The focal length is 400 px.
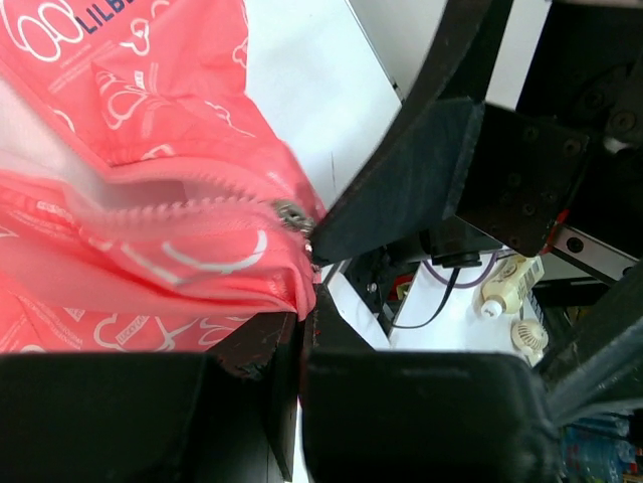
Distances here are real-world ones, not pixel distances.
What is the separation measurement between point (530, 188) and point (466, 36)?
0.060 meters

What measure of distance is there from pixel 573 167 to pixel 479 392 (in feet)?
0.438

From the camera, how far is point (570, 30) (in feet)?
0.440

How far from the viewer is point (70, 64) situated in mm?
253

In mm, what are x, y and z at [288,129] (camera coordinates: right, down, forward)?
(-36, -128, 435)

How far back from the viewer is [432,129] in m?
0.136

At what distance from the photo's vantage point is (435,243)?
44.2 centimetres

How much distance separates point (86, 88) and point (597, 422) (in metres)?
3.972

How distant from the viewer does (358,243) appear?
0.473 feet

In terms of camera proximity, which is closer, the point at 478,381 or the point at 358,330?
the point at 478,381

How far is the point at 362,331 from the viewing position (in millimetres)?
465

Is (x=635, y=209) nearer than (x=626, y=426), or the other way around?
(x=635, y=209)

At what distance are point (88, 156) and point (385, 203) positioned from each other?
20.5 cm

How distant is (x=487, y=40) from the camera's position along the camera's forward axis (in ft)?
0.430

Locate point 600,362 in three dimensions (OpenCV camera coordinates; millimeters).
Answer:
(58, 24, 81)

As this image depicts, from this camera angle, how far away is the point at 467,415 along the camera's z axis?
0.102ft
